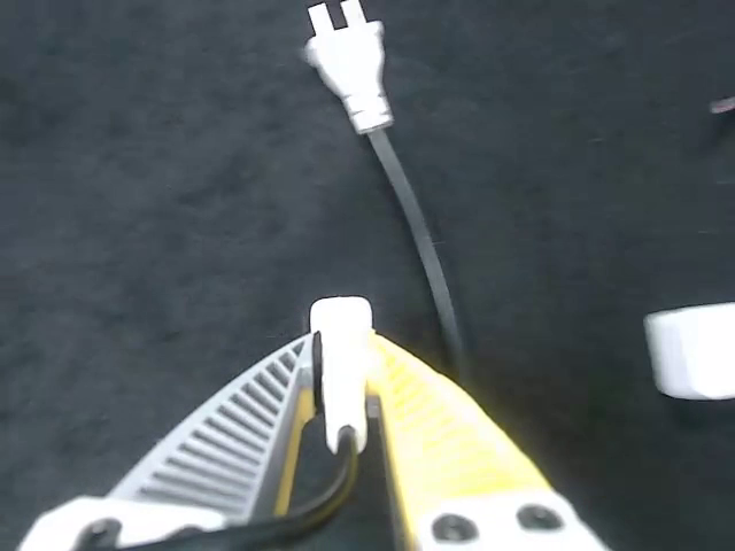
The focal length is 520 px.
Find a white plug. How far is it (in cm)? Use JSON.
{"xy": [348, 56], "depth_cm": 20.6}
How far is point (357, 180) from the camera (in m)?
0.20
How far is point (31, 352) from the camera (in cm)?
17.4
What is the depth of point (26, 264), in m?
0.18
